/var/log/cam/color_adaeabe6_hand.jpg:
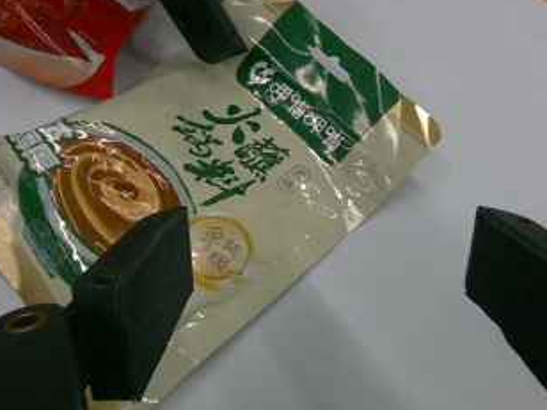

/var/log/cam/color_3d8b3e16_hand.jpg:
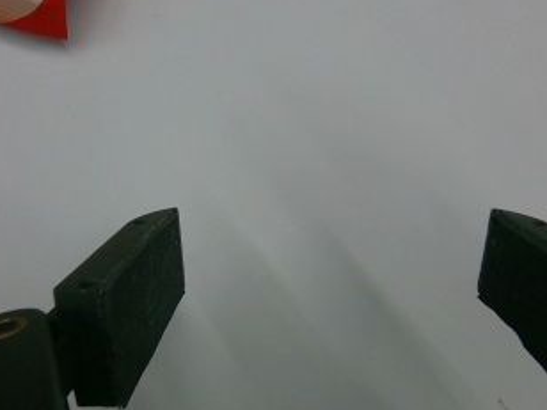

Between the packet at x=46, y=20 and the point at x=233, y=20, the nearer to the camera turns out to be the packet at x=46, y=20.
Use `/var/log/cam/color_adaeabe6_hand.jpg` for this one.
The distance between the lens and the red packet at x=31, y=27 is 18 centimetres.
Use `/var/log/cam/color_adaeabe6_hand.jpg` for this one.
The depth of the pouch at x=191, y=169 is 16 centimetres.
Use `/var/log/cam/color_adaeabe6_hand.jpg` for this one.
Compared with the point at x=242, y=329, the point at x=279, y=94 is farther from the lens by 5 centimetres.
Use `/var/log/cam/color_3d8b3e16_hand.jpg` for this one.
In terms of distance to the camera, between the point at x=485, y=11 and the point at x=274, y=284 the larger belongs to the point at x=485, y=11.
